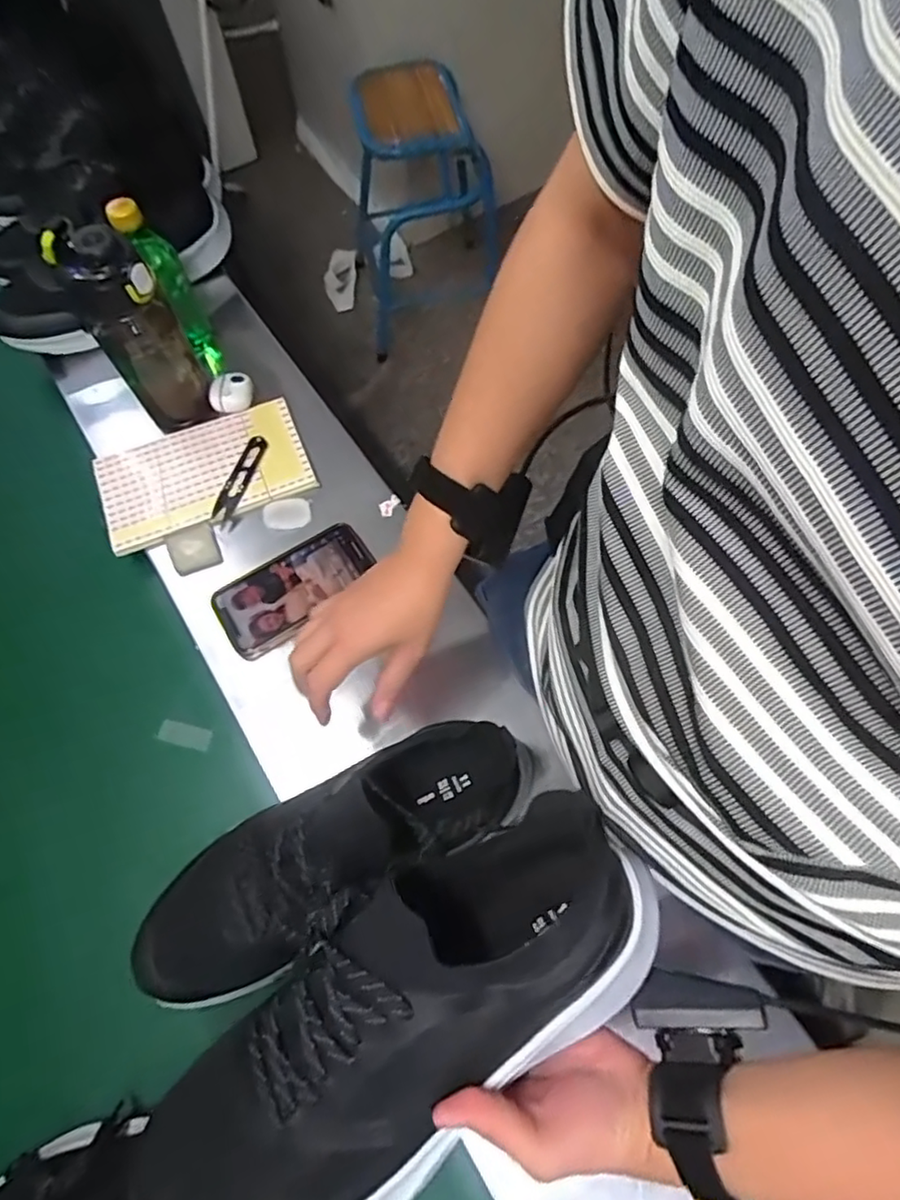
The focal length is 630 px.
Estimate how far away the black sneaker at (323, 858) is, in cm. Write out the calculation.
Edge pixels: (135, 985), (510, 734)
Actual size parallel to the image plane ≈ 31.2 cm
Size in pixels = sqrt((510 - 135)^2 + (985 - 734)^2) = 451 px
Distance = focal length * actual size / size in pixels = 630 * 31.2 / 451 = 43.6 cm
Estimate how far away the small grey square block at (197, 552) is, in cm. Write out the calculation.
Edge pixels: (169, 557), (217, 540)
Actual size parallel to the image plane ≈ 5.0 cm
Size in pixels = sqrt((217 - 169)^2 + (557 - 540)^2) = 51 px
Distance = focal length * actual size / size in pixels = 630 * 5.0 / 51 = 61.8 cm
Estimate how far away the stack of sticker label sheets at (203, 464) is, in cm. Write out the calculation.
Edge pixels: (103, 512), (303, 443)
Actual size parallel to the image plane ≈ 22.1 cm
Size in pixels = sqrt((303 - 103)^2 + (512 - 443)^2) = 212 px
Distance = focal length * actual size / size in pixels = 630 * 22.1 / 212 = 65.7 cm
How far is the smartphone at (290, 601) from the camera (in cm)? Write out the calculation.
Edge pixels: (224, 632), (368, 549)
Actual size parallel to the image plane ≈ 15.7 cm
Size in pixels = sqrt((368 - 224)^2 + (632 - 549)^2) = 166 px
Distance = focal length * actual size / size in pixels = 630 * 15.7 / 166 = 59.6 cm
